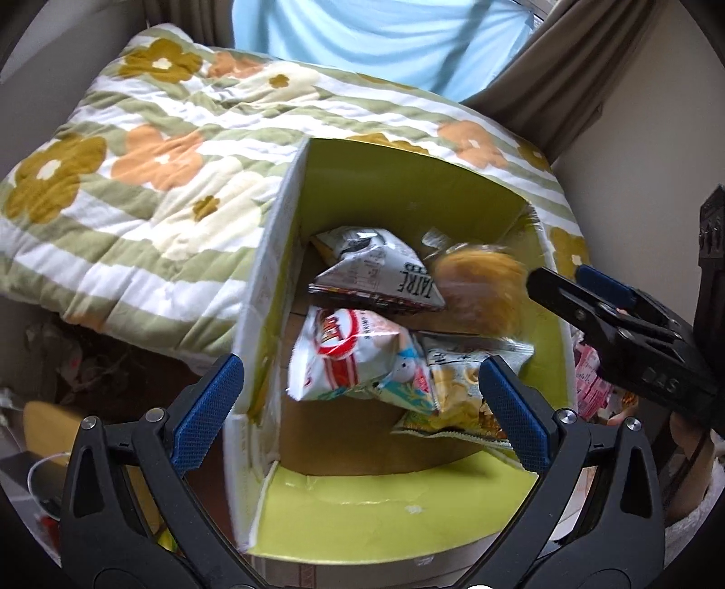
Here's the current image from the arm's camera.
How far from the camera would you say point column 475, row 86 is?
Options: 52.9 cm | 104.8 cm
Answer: 104.8 cm
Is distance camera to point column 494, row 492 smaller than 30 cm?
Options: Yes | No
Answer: Yes
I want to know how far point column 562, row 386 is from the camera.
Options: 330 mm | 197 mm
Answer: 197 mm
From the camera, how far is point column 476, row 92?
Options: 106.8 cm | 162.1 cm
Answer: 106.8 cm
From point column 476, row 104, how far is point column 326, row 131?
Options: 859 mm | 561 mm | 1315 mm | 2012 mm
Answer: 859 mm
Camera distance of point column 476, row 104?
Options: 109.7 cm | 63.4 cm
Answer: 109.7 cm
